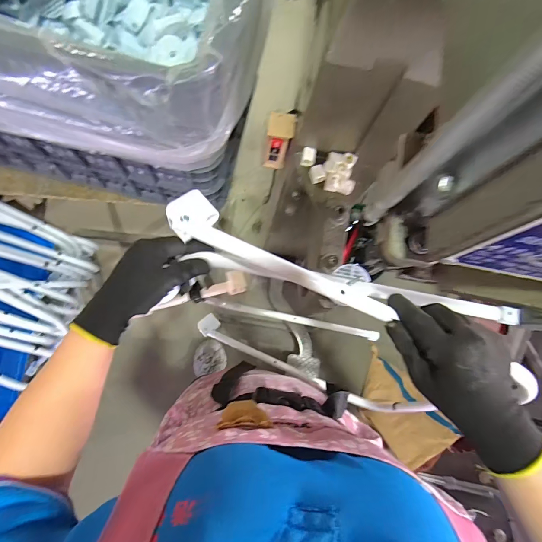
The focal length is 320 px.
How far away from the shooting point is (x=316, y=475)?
187mm

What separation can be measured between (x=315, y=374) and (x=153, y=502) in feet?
3.529

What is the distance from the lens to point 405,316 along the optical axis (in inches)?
11.89

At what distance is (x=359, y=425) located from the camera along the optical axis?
46.3 cm

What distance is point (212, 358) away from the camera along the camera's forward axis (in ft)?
4.019

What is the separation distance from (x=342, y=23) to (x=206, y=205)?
9.82 inches

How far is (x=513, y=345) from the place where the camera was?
148.6cm

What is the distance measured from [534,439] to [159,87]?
1.686ft

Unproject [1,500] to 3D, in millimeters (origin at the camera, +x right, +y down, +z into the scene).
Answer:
(-213, 181, 231)

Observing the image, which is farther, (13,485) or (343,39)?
(343,39)

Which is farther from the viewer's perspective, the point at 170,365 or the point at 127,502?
the point at 170,365

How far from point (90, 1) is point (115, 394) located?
1204 millimetres

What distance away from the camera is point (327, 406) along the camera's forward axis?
1.277 ft

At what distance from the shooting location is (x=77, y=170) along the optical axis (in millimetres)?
709

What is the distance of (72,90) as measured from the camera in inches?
15.55

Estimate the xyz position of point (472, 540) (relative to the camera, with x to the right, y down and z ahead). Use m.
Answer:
(0.123, 0.165, 0.182)

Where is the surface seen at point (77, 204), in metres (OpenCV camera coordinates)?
(-0.769, -0.255, 1.300)

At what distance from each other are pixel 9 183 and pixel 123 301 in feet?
2.015

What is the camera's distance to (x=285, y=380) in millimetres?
462

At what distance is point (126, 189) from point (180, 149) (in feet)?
0.999

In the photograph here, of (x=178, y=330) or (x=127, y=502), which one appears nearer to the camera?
(x=127, y=502)

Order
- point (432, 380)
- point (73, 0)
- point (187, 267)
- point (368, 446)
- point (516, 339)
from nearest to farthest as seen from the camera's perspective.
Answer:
1. point (368, 446)
2. point (432, 380)
3. point (187, 267)
4. point (73, 0)
5. point (516, 339)

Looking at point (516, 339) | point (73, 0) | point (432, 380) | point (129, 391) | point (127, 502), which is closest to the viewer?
point (127, 502)
